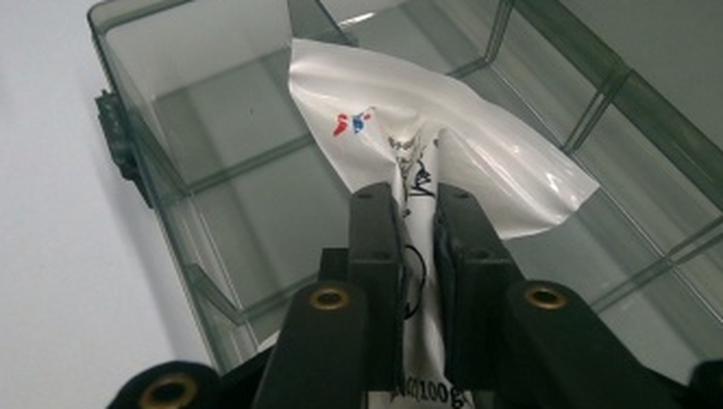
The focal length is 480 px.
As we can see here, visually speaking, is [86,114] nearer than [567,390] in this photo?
No

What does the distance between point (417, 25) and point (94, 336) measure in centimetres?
16.1

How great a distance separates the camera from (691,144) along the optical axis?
12.4 cm

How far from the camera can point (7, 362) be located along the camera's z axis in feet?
0.45

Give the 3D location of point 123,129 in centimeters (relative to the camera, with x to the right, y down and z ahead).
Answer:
(-6.6, -2.1, 13.1)

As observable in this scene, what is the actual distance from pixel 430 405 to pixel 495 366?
0.50 inches

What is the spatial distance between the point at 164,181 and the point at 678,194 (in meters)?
0.16

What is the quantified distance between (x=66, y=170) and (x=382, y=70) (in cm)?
13.0

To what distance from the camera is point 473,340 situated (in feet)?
0.23

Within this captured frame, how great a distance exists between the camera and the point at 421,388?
75 mm

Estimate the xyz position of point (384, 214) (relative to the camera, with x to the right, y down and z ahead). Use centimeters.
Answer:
(0.4, 0.2, 8.3)

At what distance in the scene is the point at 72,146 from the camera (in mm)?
171

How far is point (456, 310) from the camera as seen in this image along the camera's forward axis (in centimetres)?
7.1

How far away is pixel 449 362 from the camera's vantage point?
0.07 meters

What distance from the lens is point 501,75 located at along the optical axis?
7.11 inches

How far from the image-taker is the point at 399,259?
7.2 cm

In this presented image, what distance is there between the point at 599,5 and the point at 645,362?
0.487 feet

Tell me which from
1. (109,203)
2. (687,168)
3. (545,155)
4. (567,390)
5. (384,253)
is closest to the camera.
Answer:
(567,390)

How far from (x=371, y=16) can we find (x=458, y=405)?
16.6 centimetres

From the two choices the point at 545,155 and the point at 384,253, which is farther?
the point at 545,155

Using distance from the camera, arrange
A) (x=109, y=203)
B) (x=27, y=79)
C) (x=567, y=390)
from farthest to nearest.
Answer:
(x=27, y=79)
(x=109, y=203)
(x=567, y=390)

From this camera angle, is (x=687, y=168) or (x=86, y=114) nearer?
(x=687, y=168)

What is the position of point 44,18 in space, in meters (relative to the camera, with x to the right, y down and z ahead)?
(-0.135, -0.080, 0.201)
